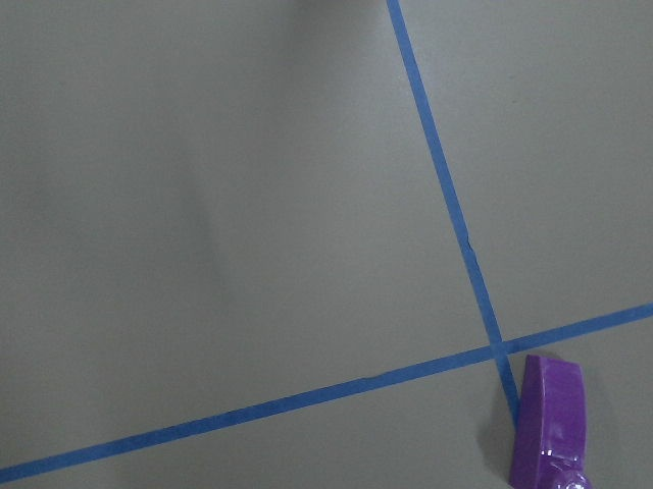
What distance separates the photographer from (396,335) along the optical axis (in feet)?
1.17

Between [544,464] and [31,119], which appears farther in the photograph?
[31,119]

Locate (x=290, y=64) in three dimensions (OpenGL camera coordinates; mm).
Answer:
(-30, 149, -387)

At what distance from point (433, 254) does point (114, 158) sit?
260mm

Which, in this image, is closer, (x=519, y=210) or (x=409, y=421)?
(x=409, y=421)

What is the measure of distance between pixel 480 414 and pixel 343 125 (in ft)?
0.80

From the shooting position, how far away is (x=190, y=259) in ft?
1.19

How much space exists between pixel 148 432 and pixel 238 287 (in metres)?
0.12

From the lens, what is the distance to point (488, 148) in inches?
14.98

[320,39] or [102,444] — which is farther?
[320,39]

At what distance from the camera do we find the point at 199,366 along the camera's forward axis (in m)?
0.35

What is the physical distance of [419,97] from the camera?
0.39 m

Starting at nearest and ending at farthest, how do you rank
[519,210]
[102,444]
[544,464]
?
[544,464] → [102,444] → [519,210]

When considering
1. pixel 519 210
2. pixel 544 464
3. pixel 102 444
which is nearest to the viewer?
pixel 544 464

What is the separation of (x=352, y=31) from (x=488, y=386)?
302 millimetres

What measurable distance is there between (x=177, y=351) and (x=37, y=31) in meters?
0.29

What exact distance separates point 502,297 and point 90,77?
0.37 metres

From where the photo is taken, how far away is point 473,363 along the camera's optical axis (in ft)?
1.17

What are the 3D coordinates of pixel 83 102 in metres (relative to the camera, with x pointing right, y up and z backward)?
(-0.195, 0.116, -0.379)

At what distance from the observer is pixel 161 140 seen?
0.38m

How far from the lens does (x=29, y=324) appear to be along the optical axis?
35.3 centimetres

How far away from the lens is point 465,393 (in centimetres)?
35.2

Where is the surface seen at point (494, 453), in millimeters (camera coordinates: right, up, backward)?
(122, -151, -346)
